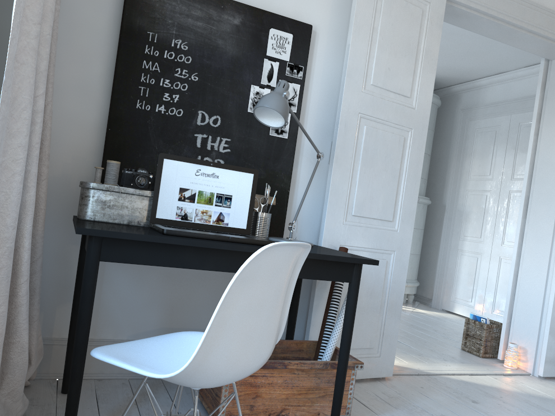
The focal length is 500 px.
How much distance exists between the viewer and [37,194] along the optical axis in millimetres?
1929

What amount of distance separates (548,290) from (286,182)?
220cm

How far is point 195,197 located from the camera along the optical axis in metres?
2.12

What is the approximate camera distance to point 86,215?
6.46ft

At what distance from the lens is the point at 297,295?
2520mm

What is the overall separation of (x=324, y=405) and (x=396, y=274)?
1.02 metres

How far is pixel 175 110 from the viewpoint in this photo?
2394 millimetres

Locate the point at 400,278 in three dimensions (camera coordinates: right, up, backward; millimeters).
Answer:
(727, -419, -2931)

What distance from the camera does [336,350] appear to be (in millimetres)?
2390

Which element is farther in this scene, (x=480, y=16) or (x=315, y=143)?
(x=480, y=16)

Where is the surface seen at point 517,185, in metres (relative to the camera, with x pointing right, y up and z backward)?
(2.55, 0.24, -5.29)

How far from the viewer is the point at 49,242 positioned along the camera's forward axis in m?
2.25

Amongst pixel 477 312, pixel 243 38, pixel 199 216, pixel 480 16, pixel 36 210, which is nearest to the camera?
pixel 36 210

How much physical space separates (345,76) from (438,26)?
2.56 ft

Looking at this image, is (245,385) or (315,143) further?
(315,143)

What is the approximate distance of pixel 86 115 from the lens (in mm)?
2293

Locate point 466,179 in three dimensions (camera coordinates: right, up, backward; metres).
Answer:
(2.27, 0.34, -5.97)

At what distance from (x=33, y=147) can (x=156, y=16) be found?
106cm

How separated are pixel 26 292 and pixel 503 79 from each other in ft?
18.2

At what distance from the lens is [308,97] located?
8.96 ft

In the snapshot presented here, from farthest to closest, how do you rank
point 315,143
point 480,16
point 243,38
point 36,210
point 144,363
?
point 480,16 → point 315,143 → point 243,38 → point 36,210 → point 144,363

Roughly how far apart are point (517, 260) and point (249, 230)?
99.4 inches

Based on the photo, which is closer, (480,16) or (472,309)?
(480,16)
